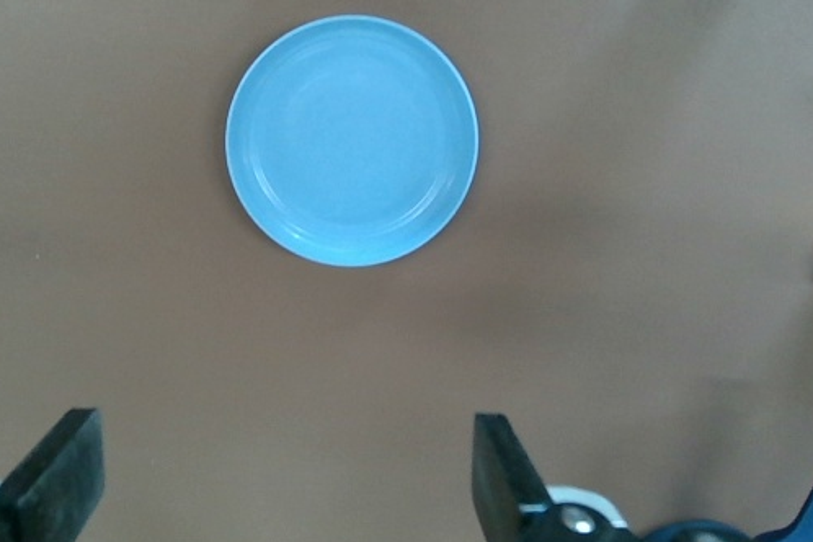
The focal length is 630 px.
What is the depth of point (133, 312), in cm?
55.4
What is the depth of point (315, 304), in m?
0.552
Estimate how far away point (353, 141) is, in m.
0.514
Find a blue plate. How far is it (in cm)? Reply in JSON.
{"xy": [353, 141], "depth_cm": 51.4}
